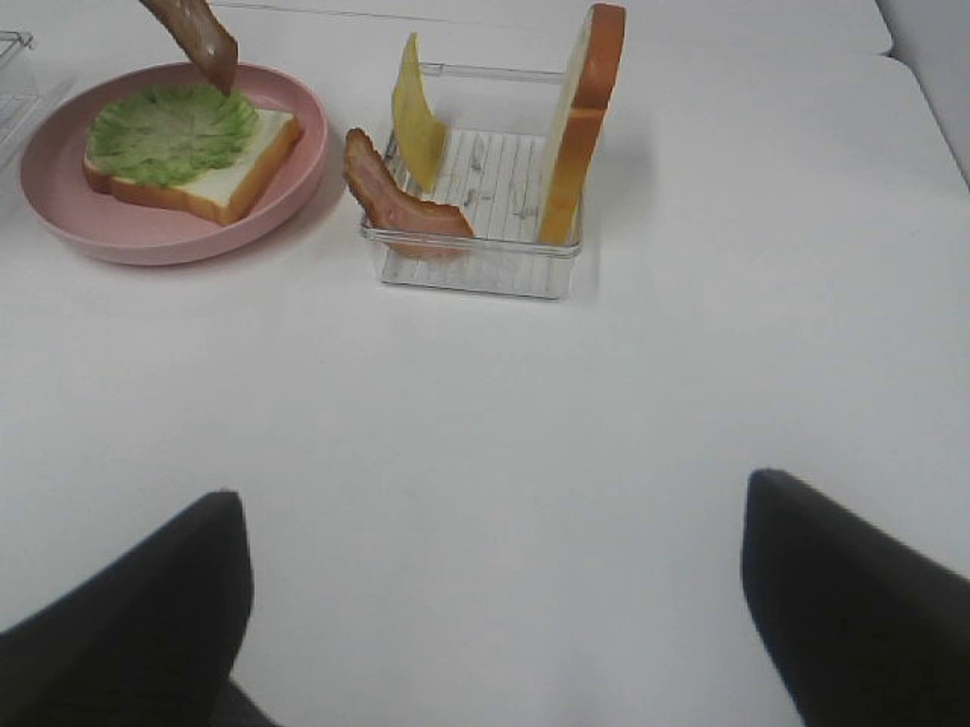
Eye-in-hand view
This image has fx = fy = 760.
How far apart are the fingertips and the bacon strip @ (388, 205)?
37.0 cm

